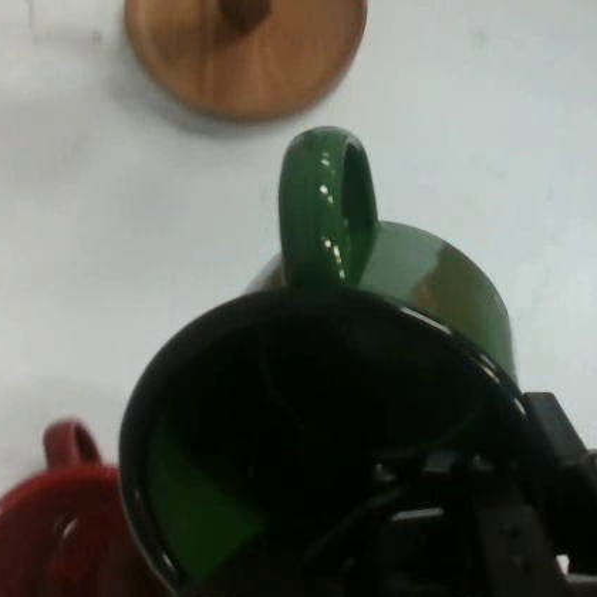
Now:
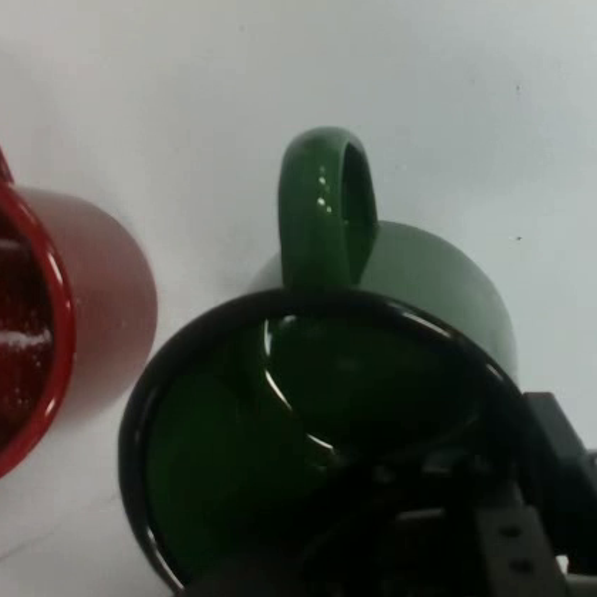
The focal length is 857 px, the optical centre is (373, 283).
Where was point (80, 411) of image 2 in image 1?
out of view
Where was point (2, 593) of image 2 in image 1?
out of view
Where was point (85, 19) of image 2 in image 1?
hidden
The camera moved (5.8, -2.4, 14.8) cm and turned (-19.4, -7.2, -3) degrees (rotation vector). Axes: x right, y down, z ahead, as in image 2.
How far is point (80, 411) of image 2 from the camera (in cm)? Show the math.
In image 1: out of view, so can't triangulate
Depth ≈ 27.9 cm
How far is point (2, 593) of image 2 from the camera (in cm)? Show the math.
In image 1: out of view, so can't triangulate
Depth ≈ 34.1 cm
